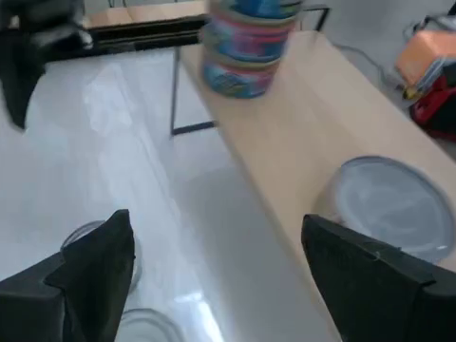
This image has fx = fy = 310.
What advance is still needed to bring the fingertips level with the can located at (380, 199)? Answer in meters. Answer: 0.103 m
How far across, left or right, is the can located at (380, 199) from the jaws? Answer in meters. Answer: right: 0.123 m
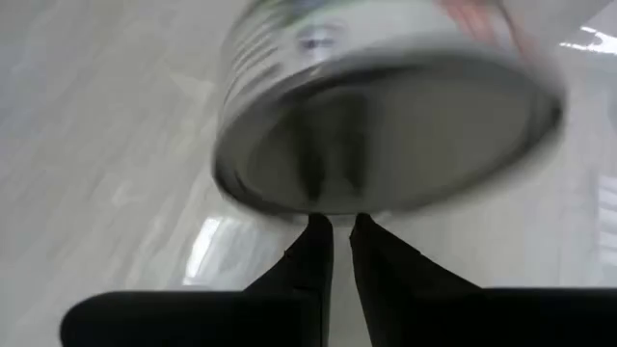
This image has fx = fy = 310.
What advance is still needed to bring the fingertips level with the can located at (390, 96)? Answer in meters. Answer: 0.009 m
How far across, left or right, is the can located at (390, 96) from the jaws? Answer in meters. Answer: right: 0.016 m
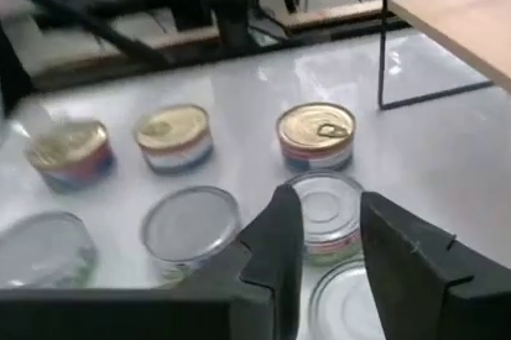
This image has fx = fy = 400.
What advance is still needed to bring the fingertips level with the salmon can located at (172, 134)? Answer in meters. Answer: 0.330 m
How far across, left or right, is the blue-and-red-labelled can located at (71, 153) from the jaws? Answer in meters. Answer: left: 0.259 m
